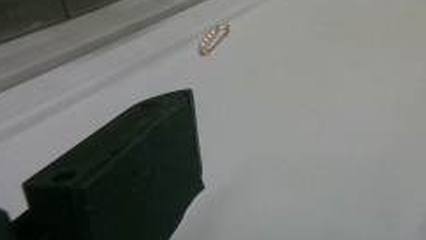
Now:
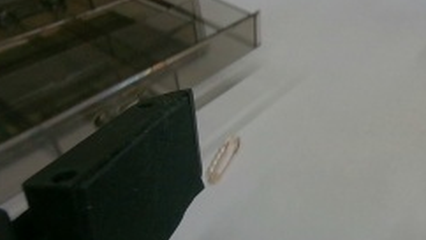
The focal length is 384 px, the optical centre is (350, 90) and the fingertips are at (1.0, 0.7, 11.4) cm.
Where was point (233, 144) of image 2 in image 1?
[223, 30]
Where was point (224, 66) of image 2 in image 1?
out of view
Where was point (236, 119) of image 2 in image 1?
[226, 14]
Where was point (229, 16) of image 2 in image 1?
out of view
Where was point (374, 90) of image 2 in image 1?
out of view
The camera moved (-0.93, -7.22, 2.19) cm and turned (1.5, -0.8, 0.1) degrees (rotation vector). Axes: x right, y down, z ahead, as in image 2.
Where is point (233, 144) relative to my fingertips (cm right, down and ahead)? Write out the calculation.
Match in image 1: (223, 30)
Lens distortion: small
Without the rotation = (223, 30) rotated by (-1.5, 0.8, -0.1) degrees = (229, 41)
Parallax in y = 41 - 144 = -103 px
Pixels from centre = 41 - 90 = -49 px
Depth = (focal length * move down - pixels from centre * move ahead) / parallax = (384 * (-7.22) - (-49) * 2.19) / (-103) = (-2772.48 - (-107.31)) / (-103) = -2665.17 / (-103) = 25.9 cm
Right of the camera = (x - centre x) * depth / focal length = (233 - 350) * 25.9 / 384 = -7.9 cm
Down from the camera = (y - centre y) * depth / focal length = (144 - 90) * 25.9 / 384 = 3.6 cm
From the fingertips = (right, down, depth) - fingertips = (-7.9, 3.6, 25.9) - (1.0, 0.7, 11.4) = (-8.9, 2.9, 14.5) cm
Would closing now pinch that exact spot? no
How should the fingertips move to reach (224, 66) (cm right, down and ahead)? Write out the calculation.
Match in image 1: out of view, so can't triangulate
Depth by eye: about 27.1 cm
Right of the camera = (x - centre x) * depth / focal length = (224 - 350) * 27.1 / 384 = -8.9 cm
Down from the camera = (y - centre y) * depth / focal length = (66 - 90) * 27.1 / 384 = -1.7 cm
From the fingertips = (right, down, depth) - fingertips = (-8.9, -1.7, 27.1) - (1.0, 0.7, 11.4) = (-9.9, -2.4, 15.7) cm
Would closing now pinch that exact spot? no
